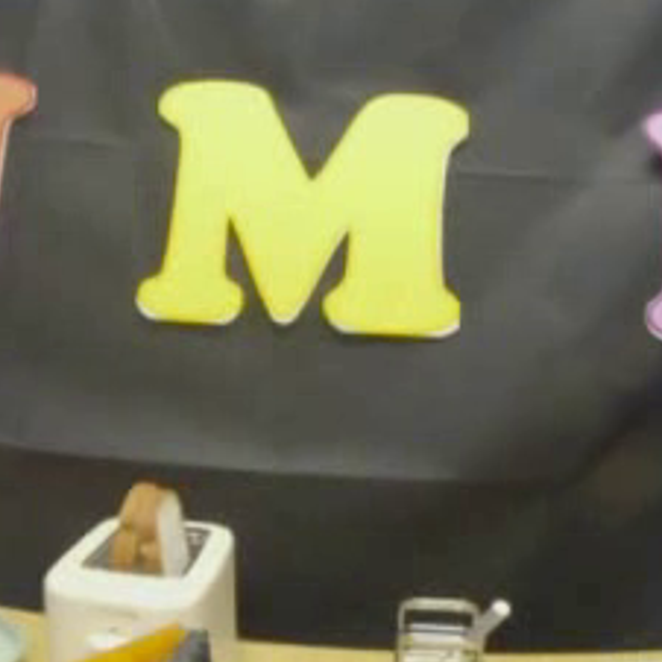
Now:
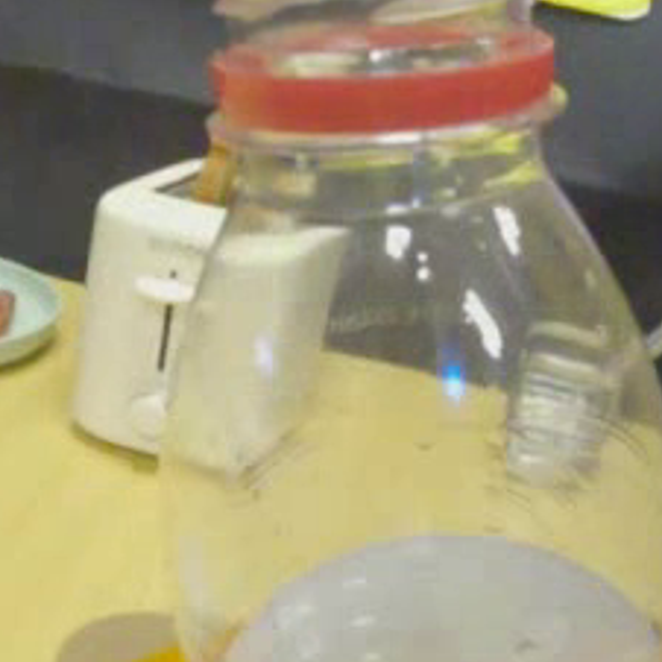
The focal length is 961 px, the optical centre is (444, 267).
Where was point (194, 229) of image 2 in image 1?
[122, 596]
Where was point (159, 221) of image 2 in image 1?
[93, 593]
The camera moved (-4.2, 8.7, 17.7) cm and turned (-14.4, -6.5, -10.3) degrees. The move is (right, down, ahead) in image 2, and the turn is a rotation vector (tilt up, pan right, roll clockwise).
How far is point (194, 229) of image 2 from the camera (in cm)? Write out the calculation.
Same point in image 1: (122, 596)
Lens distortion: too large to triangulate
Depth by eye ≈ 50.0 cm
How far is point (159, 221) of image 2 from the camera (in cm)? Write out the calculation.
Same point in image 1: (93, 593)
Lens distortion: too large to triangulate
Depth by eye ≈ 50.3 cm
